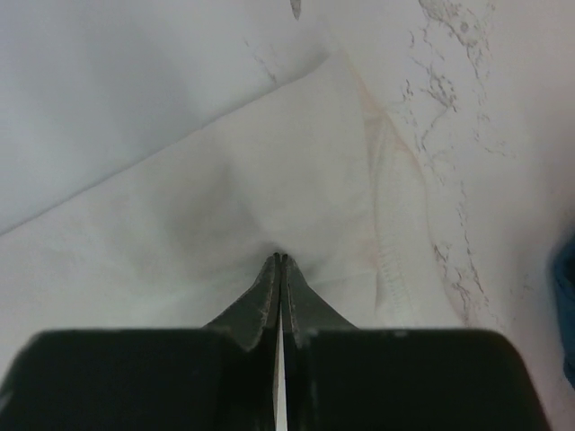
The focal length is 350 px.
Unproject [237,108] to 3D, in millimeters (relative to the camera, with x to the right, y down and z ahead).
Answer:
(-21, -46, 150)

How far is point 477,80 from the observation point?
6.64 inches

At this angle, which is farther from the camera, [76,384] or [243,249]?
[243,249]

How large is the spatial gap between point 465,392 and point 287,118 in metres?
0.137

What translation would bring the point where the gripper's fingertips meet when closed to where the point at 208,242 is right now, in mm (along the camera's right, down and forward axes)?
(-31, -9, 2)

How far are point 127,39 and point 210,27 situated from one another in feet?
0.111

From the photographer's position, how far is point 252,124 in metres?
0.151

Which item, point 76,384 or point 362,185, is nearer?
point 76,384

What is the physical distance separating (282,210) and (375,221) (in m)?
0.045

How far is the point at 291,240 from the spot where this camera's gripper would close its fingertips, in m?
0.013

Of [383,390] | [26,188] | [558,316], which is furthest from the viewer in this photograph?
[558,316]

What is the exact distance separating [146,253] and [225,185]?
0.044 meters

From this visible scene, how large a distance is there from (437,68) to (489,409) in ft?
0.555

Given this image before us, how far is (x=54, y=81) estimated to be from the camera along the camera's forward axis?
0.449 ft

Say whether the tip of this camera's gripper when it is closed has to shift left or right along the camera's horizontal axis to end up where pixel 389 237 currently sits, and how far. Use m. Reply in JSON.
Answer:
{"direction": "right", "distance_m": 0.051}

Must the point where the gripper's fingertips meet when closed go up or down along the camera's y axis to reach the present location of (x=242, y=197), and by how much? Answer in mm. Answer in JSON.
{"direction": "up", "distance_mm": 29}

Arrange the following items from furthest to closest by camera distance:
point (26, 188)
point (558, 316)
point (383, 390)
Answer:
point (558, 316), point (26, 188), point (383, 390)

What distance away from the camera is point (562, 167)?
0.181m

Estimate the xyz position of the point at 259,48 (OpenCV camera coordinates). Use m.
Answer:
(-0.011, -0.072, 0.150)

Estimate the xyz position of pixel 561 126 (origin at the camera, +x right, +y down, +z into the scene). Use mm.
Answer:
(142, -47, 179)

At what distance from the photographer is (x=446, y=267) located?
0.173 meters

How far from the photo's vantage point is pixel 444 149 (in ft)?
0.552

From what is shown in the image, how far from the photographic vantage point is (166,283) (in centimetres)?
14.9

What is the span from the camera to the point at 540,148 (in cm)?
17.8

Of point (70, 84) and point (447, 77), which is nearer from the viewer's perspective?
point (70, 84)

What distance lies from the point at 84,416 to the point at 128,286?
0.420 feet

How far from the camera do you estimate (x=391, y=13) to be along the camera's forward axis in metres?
0.159
